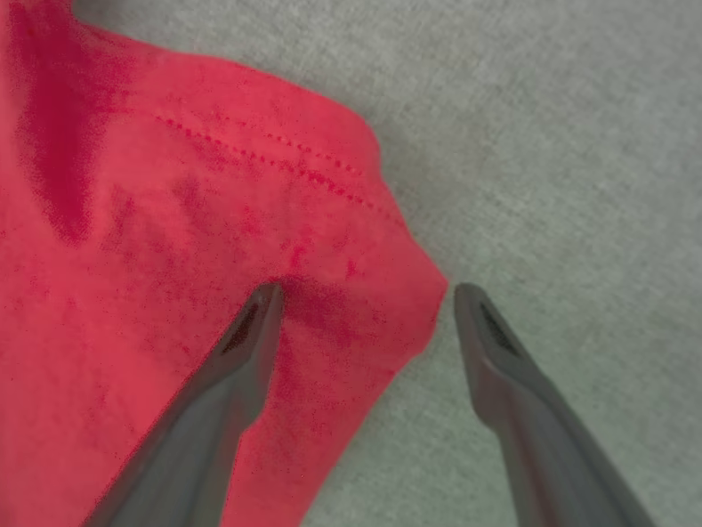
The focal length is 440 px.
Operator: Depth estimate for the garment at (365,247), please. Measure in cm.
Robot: 11.1 centimetres
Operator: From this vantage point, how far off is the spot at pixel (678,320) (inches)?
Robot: 4.7 inches
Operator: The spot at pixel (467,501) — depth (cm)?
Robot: 12.2 centimetres
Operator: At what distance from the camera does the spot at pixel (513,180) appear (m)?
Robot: 0.114 metres
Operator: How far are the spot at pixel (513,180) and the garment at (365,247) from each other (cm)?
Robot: 4.3 centimetres
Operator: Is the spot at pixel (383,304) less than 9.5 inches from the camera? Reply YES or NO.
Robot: YES
